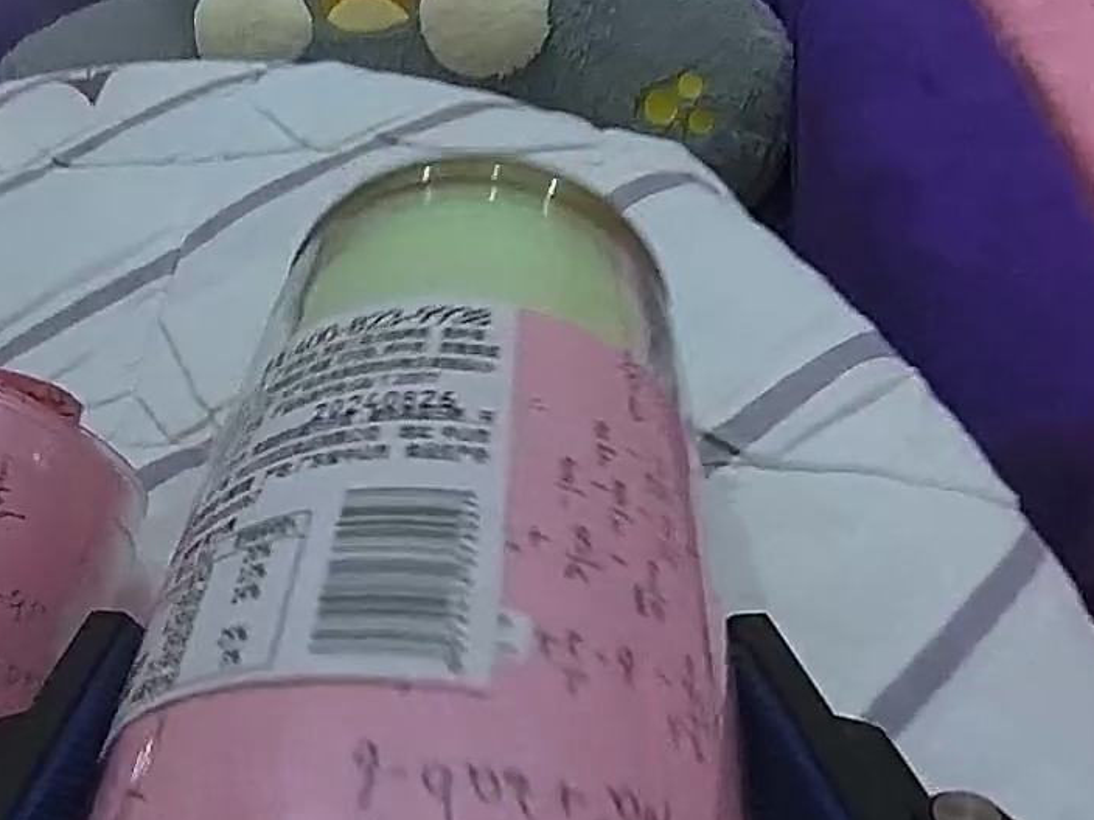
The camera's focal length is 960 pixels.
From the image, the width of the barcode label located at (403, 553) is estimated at 0.013 meters.
